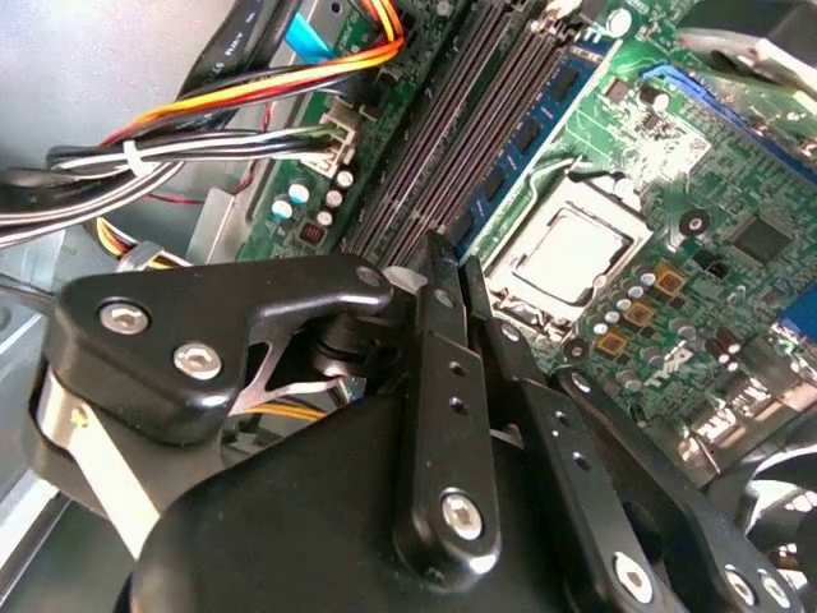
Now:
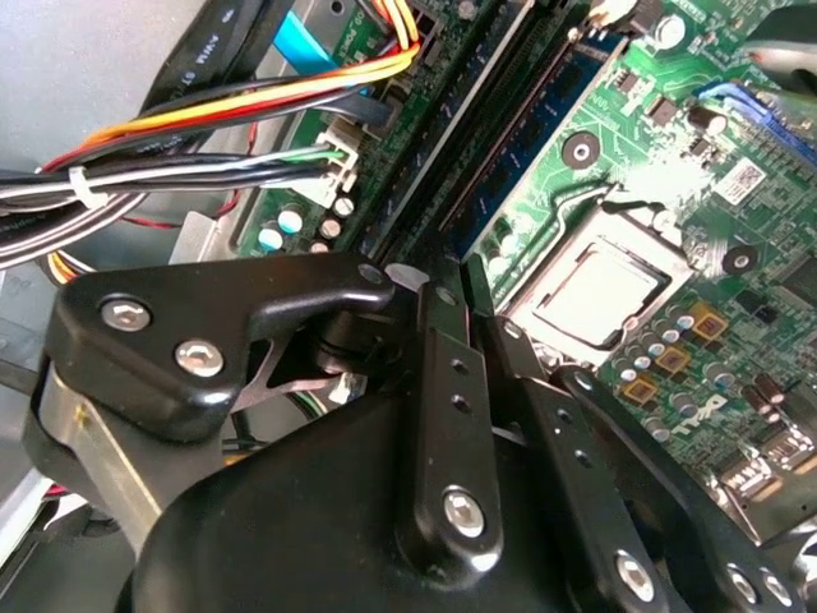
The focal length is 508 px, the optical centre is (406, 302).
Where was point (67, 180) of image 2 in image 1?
[121, 151]
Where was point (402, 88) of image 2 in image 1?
[392, 76]
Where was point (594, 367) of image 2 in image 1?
[570, 322]
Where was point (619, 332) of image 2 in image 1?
[590, 290]
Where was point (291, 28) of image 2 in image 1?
[299, 26]
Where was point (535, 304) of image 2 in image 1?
[514, 265]
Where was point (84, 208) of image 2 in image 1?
[133, 176]
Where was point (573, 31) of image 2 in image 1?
[535, 23]
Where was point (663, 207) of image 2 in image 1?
[623, 176]
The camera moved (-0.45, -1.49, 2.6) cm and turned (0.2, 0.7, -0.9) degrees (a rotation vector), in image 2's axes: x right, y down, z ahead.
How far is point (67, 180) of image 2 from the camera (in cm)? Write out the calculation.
Match in image 1: (121, 151)
Lens distortion: small
Without the rotation = (121, 151) rotated by (-0.2, -0.7, 0.9) degrees = (116, 147)
Parallax in x = 116 - 67 = 49 px
Pixels from centre = 116 - 406 = -290 px
Depth = (focal length · move right - pixels from centre · move ahead) / parallax = (508 · (-0.45) - (-290) · 2.6) / 49 = (-228.6 - (-754)) / 49 = 525.4 / 49 = 10.7 cm
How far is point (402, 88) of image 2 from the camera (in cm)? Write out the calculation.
Match in image 1: (392, 76)
Lens distortion: small
Without the rotation = (392, 76) rotated by (-0.2, -0.7, 0.9) degrees = (389, 78)
Parallax in x = 389 - 402 = -13 px
Pixels from centre = 389 - 406 = -17 px
Depth = (focal length · move right - pixels from centre · move ahead) / parallax = (508 · (-0.45) - (-17) · 2.6) / (-13) = (-228.6 - (-44.2)) / (-13) = -184.4 / (-13) = 14.2 cm
